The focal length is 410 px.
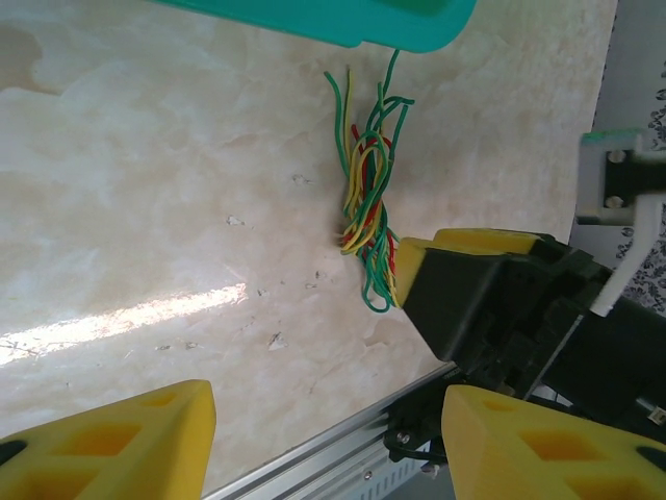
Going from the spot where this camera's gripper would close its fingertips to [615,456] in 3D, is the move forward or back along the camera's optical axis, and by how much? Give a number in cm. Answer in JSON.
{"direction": "back", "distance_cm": 3.2}

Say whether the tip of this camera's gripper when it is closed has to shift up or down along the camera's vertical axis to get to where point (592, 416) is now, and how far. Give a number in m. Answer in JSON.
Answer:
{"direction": "down", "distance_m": 0.037}

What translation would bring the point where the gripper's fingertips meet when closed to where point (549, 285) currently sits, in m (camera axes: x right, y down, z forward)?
(0.095, -0.020, 0.080)

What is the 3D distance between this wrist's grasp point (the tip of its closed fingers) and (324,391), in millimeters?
254

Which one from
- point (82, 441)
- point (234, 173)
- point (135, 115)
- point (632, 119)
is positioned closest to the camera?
point (82, 441)

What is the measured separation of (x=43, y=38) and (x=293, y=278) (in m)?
0.185

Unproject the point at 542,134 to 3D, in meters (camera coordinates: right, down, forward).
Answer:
(0.235, -0.128, 0.440)

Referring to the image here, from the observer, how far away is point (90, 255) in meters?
0.203

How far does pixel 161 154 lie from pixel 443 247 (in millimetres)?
152

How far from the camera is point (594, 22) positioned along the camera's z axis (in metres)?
0.443

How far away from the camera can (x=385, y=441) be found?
1.335 feet

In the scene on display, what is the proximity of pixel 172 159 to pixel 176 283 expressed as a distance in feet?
0.228

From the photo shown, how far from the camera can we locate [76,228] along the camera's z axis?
0.644 ft

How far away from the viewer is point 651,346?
0.553 feet

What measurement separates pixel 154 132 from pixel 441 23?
0.144m

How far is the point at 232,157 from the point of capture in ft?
0.771

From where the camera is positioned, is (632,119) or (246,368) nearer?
(246,368)

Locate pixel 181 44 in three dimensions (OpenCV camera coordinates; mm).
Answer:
(-72, -104, 203)

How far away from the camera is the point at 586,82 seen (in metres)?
0.468

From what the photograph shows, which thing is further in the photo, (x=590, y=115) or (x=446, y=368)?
(x=590, y=115)

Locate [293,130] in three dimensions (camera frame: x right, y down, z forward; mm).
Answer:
(-20, -76, 254)

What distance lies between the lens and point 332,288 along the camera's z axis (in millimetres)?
310

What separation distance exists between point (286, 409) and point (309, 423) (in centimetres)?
3.2

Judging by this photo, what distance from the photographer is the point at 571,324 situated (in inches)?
6.27

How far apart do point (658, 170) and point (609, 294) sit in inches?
1.94

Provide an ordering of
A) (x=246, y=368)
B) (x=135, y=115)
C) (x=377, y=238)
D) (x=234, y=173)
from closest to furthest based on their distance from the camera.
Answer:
(x=135, y=115) < (x=234, y=173) < (x=246, y=368) < (x=377, y=238)

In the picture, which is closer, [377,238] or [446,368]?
[377,238]
